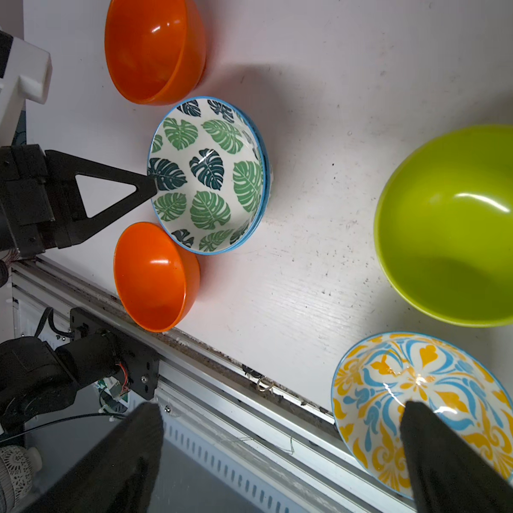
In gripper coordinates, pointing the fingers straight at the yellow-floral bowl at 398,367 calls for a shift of 10.0 centimetres right and 10.6 centimetres down.
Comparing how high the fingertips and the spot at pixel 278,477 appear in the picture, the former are higher.
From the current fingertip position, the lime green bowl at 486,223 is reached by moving 14.4 centimetres right, 1.5 centimetres up and 12.9 centimetres forward.
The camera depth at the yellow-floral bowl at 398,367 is 24.9 centimetres.
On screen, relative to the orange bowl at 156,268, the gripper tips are lower.
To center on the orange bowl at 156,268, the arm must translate left.
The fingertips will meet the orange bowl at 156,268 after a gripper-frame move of 14.9 centimetres left, 7.7 centimetres down and 23.2 centimetres forward.
